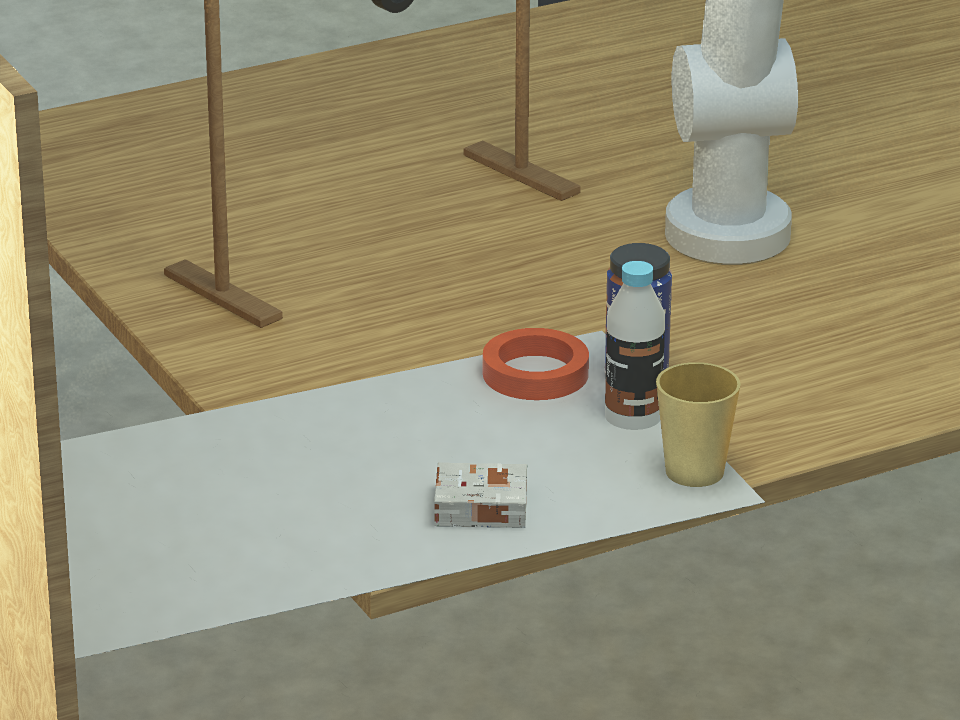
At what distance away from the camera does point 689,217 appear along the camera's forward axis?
3662mm

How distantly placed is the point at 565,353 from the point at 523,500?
0.317 m

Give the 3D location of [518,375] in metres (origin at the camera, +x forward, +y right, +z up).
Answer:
(3.377, 0.038, -0.015)

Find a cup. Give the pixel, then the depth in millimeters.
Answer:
[696, 421], 3191 millimeters

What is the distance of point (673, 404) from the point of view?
319.1cm

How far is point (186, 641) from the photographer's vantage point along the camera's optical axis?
4.486m

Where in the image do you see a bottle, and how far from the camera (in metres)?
[634, 350], 3.288 metres

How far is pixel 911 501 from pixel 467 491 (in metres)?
1.743

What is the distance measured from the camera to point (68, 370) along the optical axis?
5125 mm

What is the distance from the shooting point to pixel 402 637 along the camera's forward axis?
449.5 cm

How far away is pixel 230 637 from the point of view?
4.494 meters

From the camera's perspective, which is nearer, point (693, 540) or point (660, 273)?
point (660, 273)

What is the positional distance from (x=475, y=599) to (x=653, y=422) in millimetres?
1280

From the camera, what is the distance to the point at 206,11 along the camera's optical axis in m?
3.406

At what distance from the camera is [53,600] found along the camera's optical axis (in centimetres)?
289.6

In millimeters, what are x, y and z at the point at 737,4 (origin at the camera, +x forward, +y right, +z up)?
(3488, 265, 366)

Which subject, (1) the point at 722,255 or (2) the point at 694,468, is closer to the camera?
(2) the point at 694,468

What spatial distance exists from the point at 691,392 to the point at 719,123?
424mm

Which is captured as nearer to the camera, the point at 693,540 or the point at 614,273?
the point at 614,273
